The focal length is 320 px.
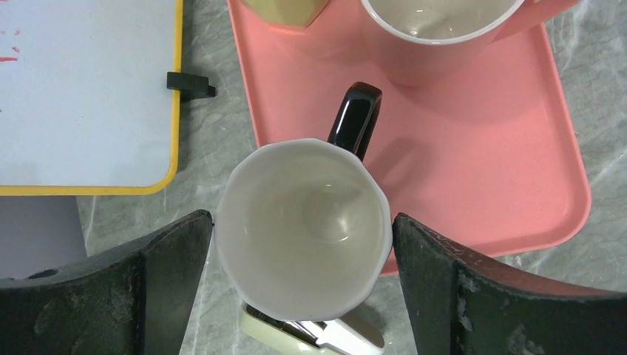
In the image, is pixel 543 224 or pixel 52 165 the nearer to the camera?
pixel 52 165

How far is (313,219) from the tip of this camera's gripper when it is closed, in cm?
2.6

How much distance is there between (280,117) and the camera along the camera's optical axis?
265 mm

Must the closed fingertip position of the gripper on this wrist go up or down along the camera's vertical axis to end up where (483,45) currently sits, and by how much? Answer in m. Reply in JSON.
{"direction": "up", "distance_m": 0.085}

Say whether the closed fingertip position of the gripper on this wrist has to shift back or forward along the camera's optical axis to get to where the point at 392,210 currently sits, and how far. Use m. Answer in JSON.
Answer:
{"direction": "forward", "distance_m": 0.097}

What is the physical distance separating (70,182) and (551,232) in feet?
1.09

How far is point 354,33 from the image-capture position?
0.25m

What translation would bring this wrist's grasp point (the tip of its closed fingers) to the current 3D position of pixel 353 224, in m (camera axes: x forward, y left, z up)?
(0.021, -0.028, -0.006)

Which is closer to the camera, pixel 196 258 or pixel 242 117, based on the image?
pixel 196 258

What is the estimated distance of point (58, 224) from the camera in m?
0.30

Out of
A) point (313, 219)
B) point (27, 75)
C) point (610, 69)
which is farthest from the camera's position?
point (610, 69)

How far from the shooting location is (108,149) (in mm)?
226

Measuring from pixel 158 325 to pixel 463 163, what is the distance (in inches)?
8.62

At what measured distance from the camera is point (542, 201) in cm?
22.5

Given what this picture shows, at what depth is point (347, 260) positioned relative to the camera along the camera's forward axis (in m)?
0.16

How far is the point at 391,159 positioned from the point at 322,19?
127mm

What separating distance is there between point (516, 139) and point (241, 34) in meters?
0.23

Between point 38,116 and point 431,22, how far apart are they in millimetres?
275

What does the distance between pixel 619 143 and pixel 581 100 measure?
39 millimetres

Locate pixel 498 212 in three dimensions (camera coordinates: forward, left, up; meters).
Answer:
(0.230, -0.135, -0.024)

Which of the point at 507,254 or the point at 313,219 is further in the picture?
the point at 507,254

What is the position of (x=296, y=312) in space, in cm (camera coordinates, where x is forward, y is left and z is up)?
(12.7, 0.6, -5.3)

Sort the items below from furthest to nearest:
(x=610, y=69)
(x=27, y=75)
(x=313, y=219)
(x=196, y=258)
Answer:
(x=610, y=69)
(x=27, y=75)
(x=313, y=219)
(x=196, y=258)

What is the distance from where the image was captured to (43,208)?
290 millimetres

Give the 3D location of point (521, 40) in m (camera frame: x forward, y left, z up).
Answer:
(0.229, -0.152, 0.101)

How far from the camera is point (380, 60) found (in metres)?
0.20

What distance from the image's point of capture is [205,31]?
28.2 centimetres
